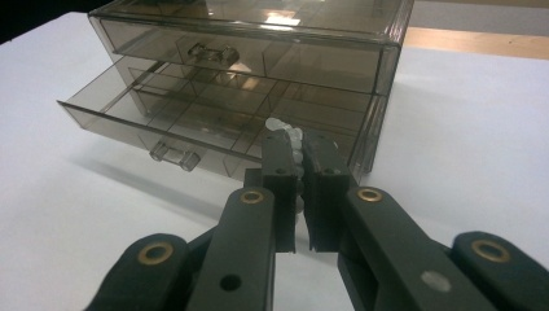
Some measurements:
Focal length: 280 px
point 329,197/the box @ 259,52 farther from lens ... the box @ 259,52
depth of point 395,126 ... 25.5 centimetres
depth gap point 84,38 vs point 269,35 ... 29.8 centimetres
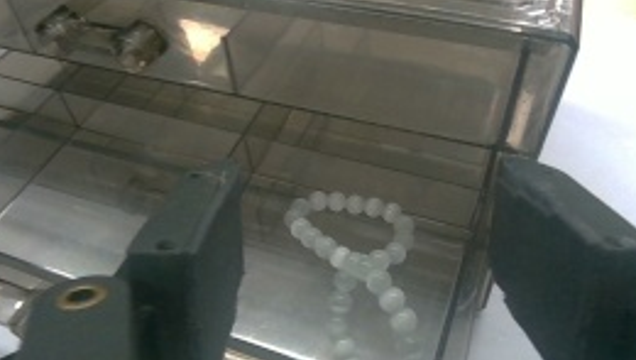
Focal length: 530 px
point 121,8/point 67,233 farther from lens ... point 67,233
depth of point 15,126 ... 20.8 centimetres
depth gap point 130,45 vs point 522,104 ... 2.5 centimetres
